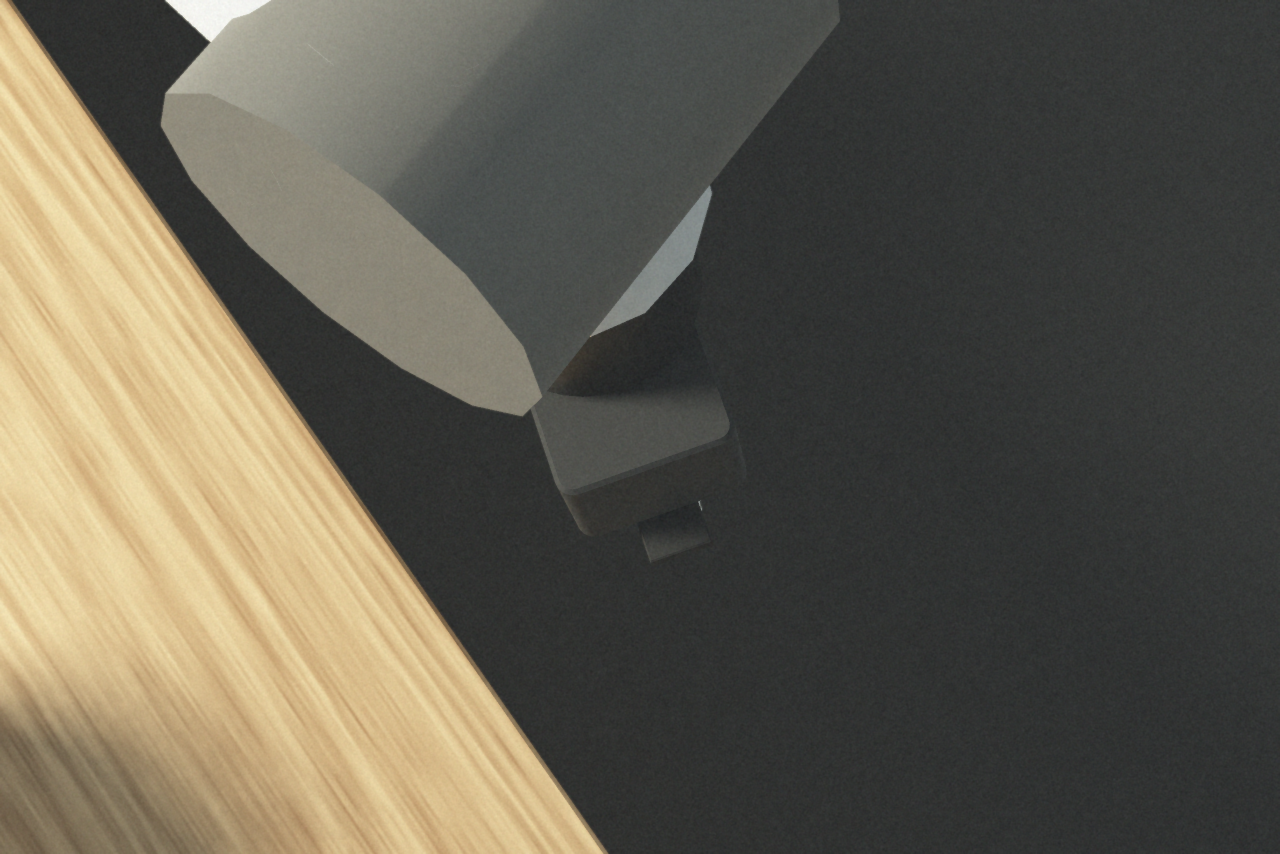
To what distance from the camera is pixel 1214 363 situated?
190.3cm

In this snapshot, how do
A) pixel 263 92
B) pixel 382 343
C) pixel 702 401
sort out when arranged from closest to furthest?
1. pixel 263 92
2. pixel 382 343
3. pixel 702 401

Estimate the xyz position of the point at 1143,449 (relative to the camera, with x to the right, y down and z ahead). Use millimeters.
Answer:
(383, 17, 1878)

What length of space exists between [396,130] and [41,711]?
0.62 meters

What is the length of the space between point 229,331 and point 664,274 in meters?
0.54

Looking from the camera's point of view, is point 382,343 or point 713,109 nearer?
point 713,109

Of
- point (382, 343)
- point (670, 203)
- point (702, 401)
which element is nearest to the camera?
point (670, 203)

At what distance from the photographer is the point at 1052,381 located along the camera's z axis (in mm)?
1890

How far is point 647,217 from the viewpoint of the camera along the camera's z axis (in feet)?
1.71

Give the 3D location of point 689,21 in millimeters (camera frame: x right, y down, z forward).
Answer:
(10, -84, 511)

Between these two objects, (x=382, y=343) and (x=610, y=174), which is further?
(x=382, y=343)

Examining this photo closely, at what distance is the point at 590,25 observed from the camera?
0.50 m

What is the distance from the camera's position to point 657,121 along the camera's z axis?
0.51 metres

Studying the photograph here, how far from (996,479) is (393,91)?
1415mm

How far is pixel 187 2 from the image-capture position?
1.735 feet

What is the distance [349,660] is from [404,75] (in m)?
0.60

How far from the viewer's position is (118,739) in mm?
1041

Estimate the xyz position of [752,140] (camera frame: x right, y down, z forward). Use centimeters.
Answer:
(8.8, -22.5, 193.7)

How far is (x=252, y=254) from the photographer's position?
6.180ft

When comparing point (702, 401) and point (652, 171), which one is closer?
point (652, 171)

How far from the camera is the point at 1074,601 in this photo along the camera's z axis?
183.8 cm

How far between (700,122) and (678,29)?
0.02 metres

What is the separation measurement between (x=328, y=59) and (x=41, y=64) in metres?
0.68
